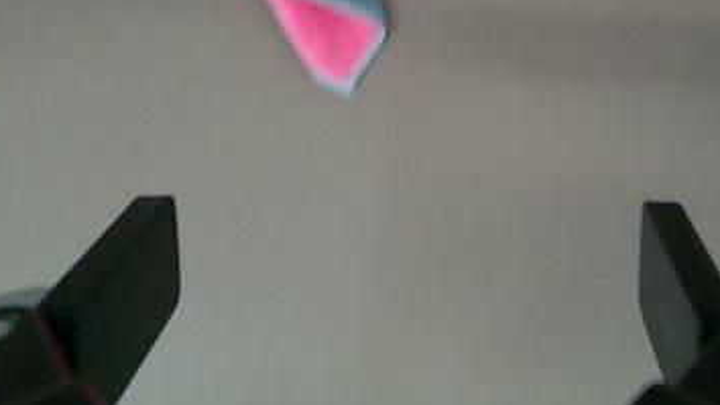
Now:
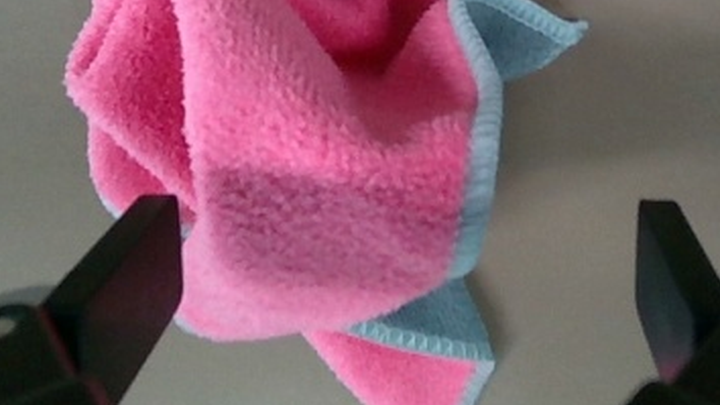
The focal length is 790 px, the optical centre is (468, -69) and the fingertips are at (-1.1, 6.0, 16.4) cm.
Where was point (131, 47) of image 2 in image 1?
out of view
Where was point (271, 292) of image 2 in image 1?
out of view
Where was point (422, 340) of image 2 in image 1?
[347, 0]
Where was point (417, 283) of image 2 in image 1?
out of view
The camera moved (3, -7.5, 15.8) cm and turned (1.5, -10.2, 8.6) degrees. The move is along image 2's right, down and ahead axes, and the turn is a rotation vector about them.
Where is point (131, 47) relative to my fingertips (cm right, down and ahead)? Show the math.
Match in image 1: out of view, so can't triangulate
Depth by eye ~ 20.6 cm
Right of the camera = (x - centre x) * depth / focal length = (131 - 468) * 20.6 / 790 = -8.8 cm
Down from the camera = (y - centre y) * depth / focal length = (47 - (-69)) * 20.6 / 790 = 3.0 cm
Offset = (right, down, depth) - fingertips = (-8.8, 3.0, 20.6) - (-1.1, 6.0, 16.4) = (-7.7, -3.0, 4.2) cm
If I closed now, would that point be between the fingertips? no
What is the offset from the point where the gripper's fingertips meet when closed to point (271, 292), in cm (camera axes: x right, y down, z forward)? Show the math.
Match in image 1: out of view, so can't triangulate
Depth by eye ~ 15.9 cm
Right of the camera = (x - centre x) * depth / focal length = (271 - 468) * 15.9 / 790 = -4.0 cm
Down from the camera = (y - centre y) * depth / focal length = (292 - (-69)) * 15.9 / 790 = 7.3 cm
Offset = (right, down, depth) - fingertips = (-4.0, 7.3, 15.9) - (-1.1, 6.0, 16.4) = (-2.9, 1.3, -0.5) cm
If I closed now, would that point be between the fingertips? maybe
